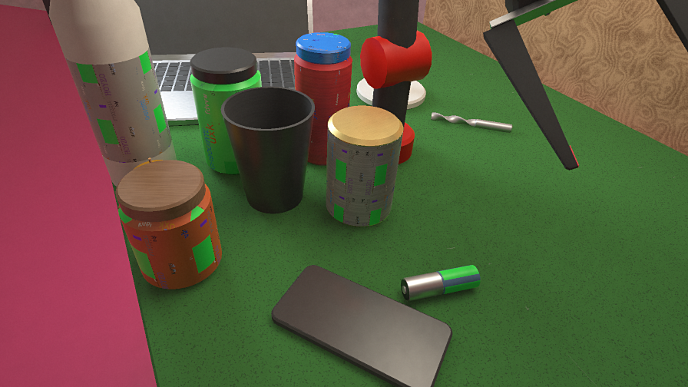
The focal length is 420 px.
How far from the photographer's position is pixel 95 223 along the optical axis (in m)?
1.507

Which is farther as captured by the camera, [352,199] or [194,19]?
[194,19]

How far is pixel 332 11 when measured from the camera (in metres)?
2.737

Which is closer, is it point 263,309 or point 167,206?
point 167,206

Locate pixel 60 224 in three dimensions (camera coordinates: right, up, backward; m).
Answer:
(-1.005, -0.110, -1.493)

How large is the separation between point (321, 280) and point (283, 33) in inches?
21.13

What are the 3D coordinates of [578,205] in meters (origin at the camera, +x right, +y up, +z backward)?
(0.278, -0.014, -0.500)

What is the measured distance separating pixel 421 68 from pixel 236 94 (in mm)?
207

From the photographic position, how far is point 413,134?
545 millimetres

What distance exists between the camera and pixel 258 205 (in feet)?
1.506

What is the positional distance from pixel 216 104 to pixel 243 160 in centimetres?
7.7

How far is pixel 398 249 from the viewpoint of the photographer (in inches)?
16.96

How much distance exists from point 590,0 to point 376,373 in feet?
2.294

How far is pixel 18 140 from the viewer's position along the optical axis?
1883 millimetres

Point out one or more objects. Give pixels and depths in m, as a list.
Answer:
- phone (364, 328): 0.349 m
- jar (170, 223): 0.331 m
- can (362, 164): 0.398 m

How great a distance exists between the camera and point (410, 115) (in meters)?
0.652

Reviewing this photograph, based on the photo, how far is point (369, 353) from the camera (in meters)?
0.332

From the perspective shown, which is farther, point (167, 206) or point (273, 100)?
point (273, 100)
